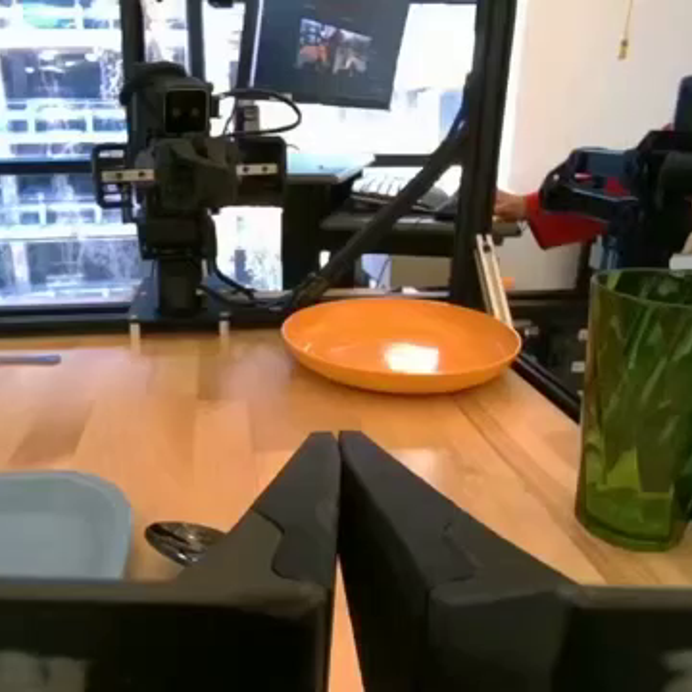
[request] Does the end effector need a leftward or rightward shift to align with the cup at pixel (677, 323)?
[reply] right
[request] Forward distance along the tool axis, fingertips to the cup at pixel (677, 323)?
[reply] 0.220m
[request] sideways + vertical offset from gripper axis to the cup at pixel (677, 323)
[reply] right 0.205m, down 0.044m
